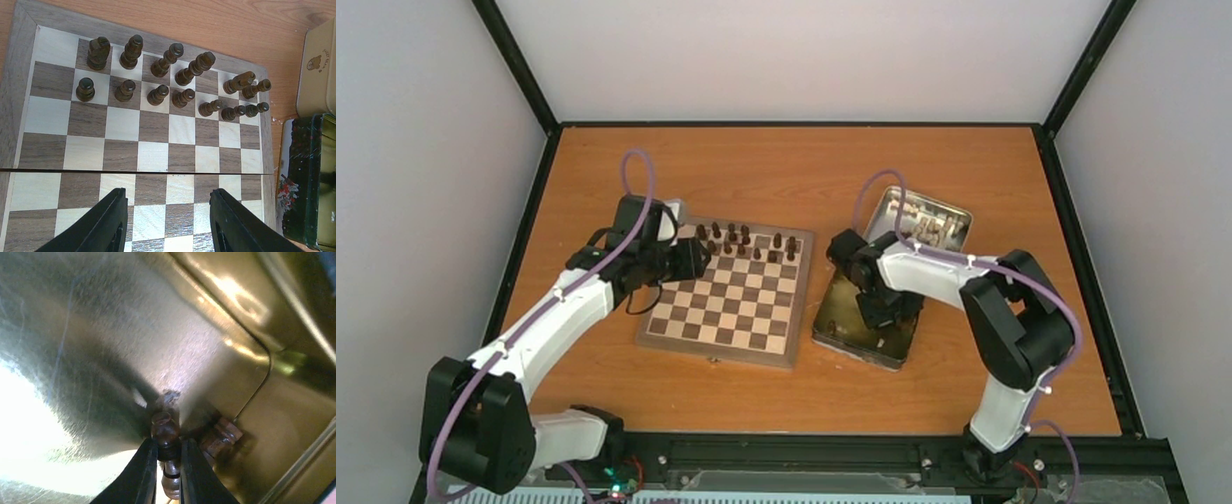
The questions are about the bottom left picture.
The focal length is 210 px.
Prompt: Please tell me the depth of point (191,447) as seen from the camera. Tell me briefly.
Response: 80 mm, roughly.

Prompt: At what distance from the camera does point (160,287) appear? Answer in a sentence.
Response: It's about 74 mm away.

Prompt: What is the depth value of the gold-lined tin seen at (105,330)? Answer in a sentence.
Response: I'd say 74 mm.

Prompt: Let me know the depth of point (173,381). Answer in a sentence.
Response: It's 92 mm away.

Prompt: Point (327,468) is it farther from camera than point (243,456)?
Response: nope

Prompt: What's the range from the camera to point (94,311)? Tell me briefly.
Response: 70 mm or so.

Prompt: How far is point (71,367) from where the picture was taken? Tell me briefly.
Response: Maybe 74 mm.

